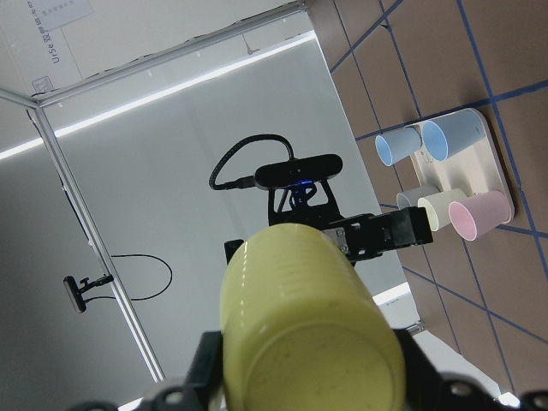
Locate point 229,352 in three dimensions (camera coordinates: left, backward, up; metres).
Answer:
(0.015, -0.126, -0.046)

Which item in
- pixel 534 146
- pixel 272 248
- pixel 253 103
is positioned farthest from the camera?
pixel 253 103

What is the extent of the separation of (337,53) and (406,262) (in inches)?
28.14

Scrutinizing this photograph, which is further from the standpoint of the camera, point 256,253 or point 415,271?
point 415,271

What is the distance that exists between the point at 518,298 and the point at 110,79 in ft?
4.119

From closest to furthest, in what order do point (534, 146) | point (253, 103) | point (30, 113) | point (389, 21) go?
point (534, 146), point (389, 21), point (30, 113), point (253, 103)

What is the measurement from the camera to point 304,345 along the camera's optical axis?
11.8 cm

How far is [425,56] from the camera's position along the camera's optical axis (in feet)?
2.534

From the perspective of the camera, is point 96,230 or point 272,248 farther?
point 96,230

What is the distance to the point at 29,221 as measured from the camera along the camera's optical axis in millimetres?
2206

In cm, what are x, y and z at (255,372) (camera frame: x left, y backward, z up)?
(0.6, -11.8, -4.9)

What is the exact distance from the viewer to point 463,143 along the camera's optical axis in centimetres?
68.0

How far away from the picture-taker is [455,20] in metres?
0.654

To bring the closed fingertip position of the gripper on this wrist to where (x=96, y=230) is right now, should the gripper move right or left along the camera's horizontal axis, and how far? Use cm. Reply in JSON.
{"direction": "left", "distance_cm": 57.5}

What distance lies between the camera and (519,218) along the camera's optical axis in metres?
0.697

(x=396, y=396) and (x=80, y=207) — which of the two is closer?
(x=396, y=396)

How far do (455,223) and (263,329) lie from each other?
72.1 centimetres

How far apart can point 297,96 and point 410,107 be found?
1.511 metres

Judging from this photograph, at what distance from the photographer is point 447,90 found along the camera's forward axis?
2.468ft

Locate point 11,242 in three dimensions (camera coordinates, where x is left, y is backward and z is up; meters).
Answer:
(1.471, -2.208, -0.207)

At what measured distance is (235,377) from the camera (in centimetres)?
11.9

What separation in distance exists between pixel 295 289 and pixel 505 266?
0.811 metres

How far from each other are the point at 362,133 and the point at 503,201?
62.4 centimetres

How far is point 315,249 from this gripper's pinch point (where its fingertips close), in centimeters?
4.0

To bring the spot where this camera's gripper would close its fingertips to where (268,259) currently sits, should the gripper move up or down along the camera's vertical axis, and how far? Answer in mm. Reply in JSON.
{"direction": "up", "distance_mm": 36}

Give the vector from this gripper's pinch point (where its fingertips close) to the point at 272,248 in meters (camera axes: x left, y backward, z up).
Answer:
(0.013, -0.012, 0.039)

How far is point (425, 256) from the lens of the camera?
3.827 ft
